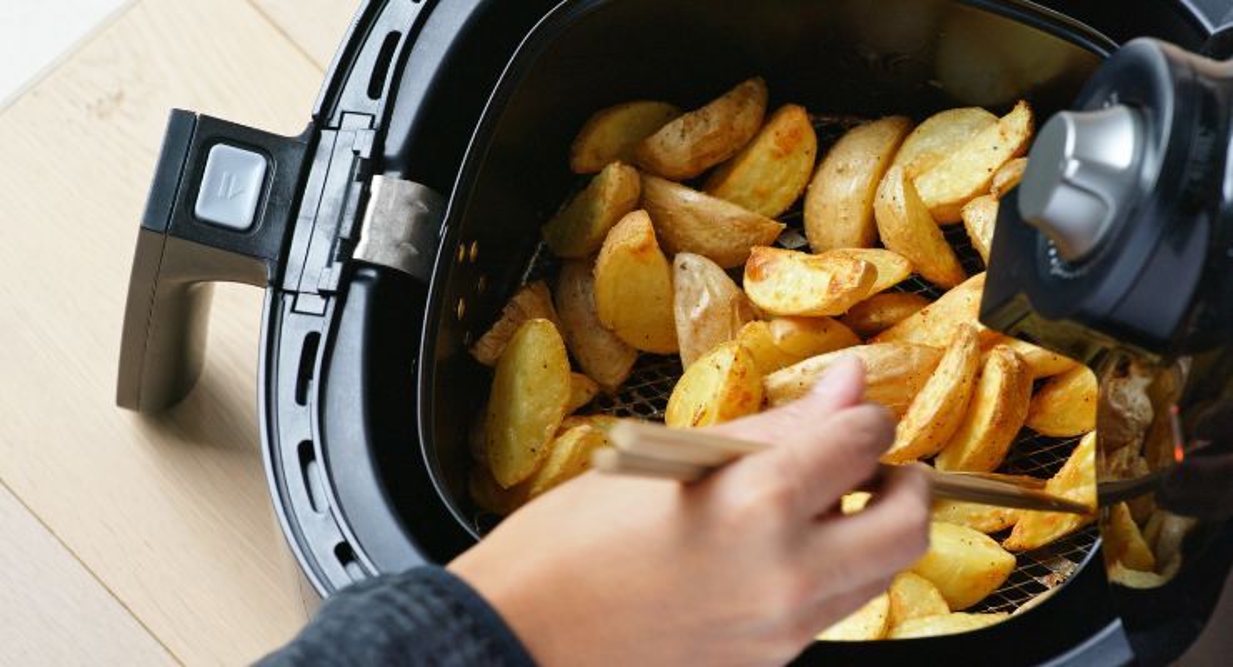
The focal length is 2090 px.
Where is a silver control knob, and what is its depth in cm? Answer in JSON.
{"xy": [1082, 175], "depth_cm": 57.9}
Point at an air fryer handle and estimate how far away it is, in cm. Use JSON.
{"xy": [202, 247], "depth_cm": 73.7}
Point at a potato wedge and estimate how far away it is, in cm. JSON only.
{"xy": [878, 374], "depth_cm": 75.2}
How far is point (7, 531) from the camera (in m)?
0.89
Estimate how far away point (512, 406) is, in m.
0.77
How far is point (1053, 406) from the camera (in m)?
0.75
